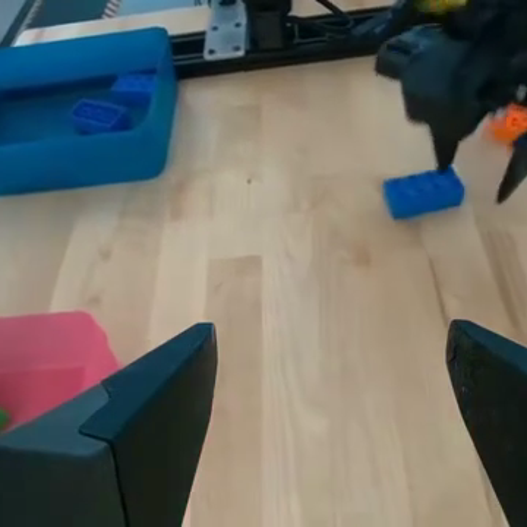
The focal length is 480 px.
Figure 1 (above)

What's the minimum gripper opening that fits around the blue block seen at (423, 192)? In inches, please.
approx. 1.4 in
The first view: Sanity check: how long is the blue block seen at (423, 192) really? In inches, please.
approx. 2.7 in
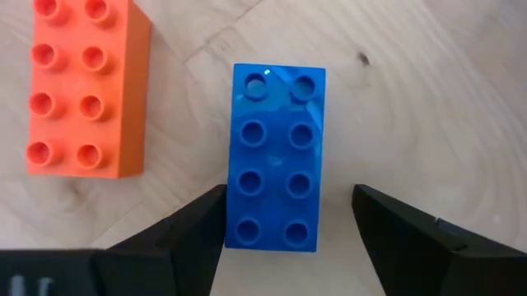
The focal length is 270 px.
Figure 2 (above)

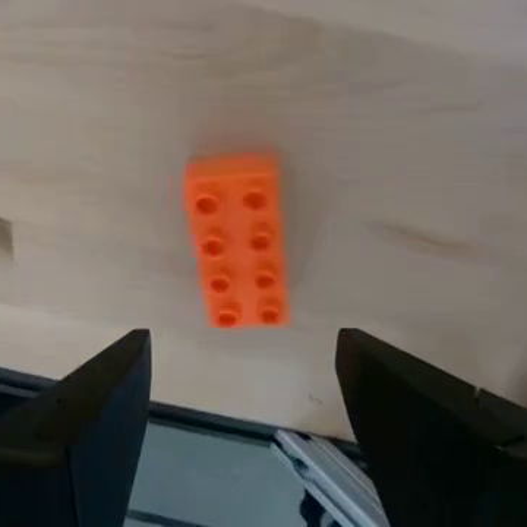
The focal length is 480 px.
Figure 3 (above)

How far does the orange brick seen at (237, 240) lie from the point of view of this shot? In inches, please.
approx. 6.4 in
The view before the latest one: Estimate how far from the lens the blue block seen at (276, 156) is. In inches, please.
approx. 3.1 in
